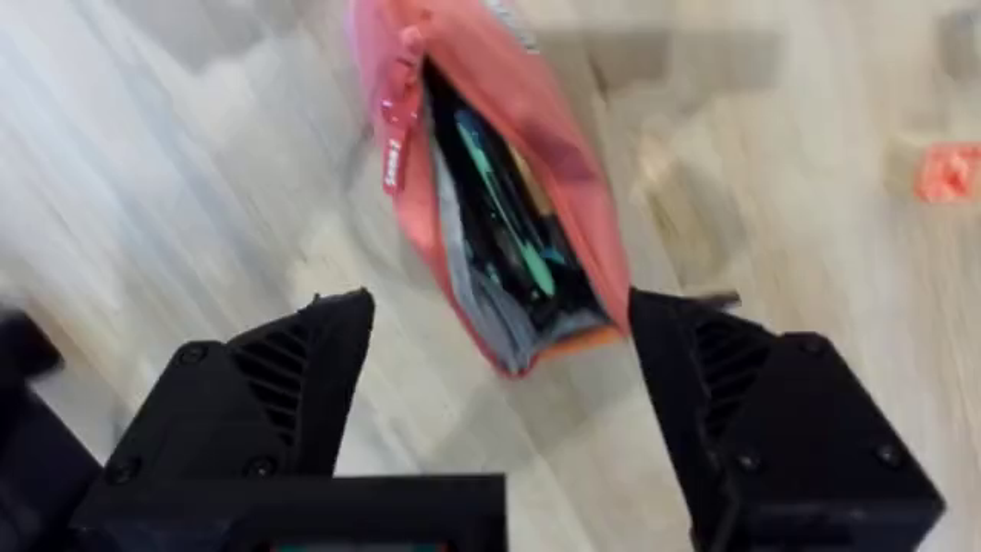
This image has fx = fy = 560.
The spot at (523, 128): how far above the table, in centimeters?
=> 8.6 centimeters.
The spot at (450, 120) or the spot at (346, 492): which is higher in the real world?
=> The spot at (346, 492).
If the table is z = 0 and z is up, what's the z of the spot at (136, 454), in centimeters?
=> 26.5 centimeters.
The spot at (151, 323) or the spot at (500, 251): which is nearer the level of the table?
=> The spot at (151, 323).
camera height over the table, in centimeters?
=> 33.3 centimeters.
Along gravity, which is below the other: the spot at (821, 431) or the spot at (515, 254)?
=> The spot at (515, 254).
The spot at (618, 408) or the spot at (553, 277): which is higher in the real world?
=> The spot at (553, 277).
